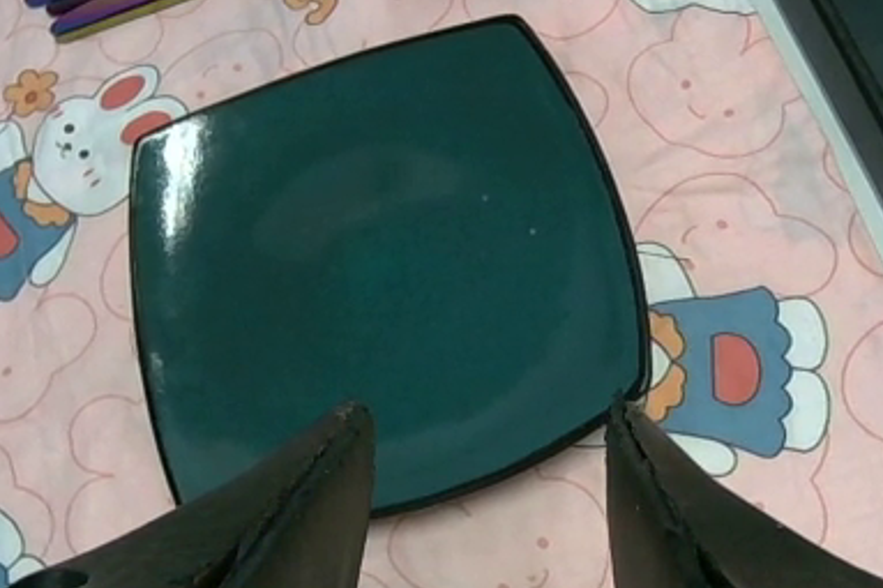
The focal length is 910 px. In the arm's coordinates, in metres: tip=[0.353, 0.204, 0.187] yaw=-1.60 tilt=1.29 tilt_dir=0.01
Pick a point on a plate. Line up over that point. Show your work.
Plate: pixel (390, 229)
Going straight down, the gripper lands at: (569, 564)
Error right in the picture ≈ -0.067 m
Error up in the picture ≈ 0.123 m
Picture right, in the arm's axes = (cos(yaw), sin(yaw)) = (cos(-1.60), sin(-1.60)) = (-0.029, -1.000)
Picture up, in the arm's axes = (-sin(yaw), cos(yaw)) = (1.000, -0.029)
Move = error right × picture right + error up × picture up = -0.067 × (-0.029, -1.000) + 0.123 × (1.000, -0.029) = (0.125, 0.063) m
Goal = tip + move = (0.353, 0.204) + (0.125, 0.063) = (0.478, 0.267) m
Distance to move = √(0.125² + 0.063²) = 0.140 m
Lined up before moving (within 0.02 m)? 0.140 ≥ 0.02, so no
